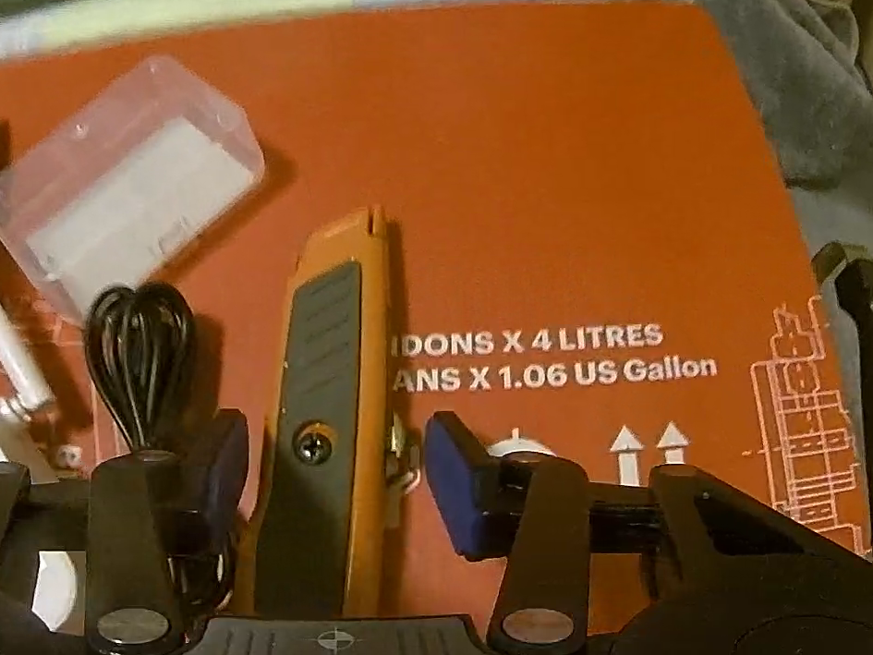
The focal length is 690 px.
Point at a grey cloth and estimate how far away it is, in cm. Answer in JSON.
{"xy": [798, 66], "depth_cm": 45.4}
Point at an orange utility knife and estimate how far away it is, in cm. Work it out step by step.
Position in the image: (326, 408)
Endpoints: (275, 409), (393, 421)
Apparent size = sqrt((393 - 275)^2 + (421 - 409)^2) = 119 px
Actual size ≈ 3.0 cm
Depth = focal length * actual size / apparent size = 690 * 3.0 / 119 = 17.4 cm
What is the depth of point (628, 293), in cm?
19.2
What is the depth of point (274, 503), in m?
0.16
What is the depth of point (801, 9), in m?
0.48
